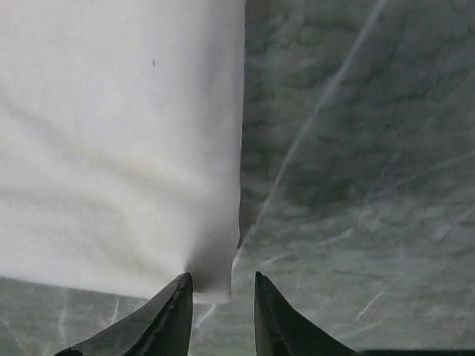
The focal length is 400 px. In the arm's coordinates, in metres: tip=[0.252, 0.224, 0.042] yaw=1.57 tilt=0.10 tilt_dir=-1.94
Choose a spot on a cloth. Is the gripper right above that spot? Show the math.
Cloth: at (74, 121)
Spot straight below the gripper: (225, 257)
Error right in the image: about -0.047 m
Error up in the image: about 0.055 m
Image right, in the arm's axes = (cos(yaw), sin(yaw)) = (cos(1.57), sin(1.57)) = (0.001, 1.000)
Image up, in the arm's axes = (-sin(yaw), cos(yaw)) = (-1.000, 0.001)
Move = error right * image right + error up * image up = -0.047 * (0.001, 1.000) + 0.055 * (-1.000, 0.001) = (-0.055, -0.047) m
Target = tip + move = (0.252, 0.224) + (-0.055, -0.047) = (0.197, 0.177) m
Length of the move = sqrt((-0.055)^2 + (-0.047)^2) = 0.072 m
Lined up (within 0.02 m)? 0.072 >= 0.02, so no
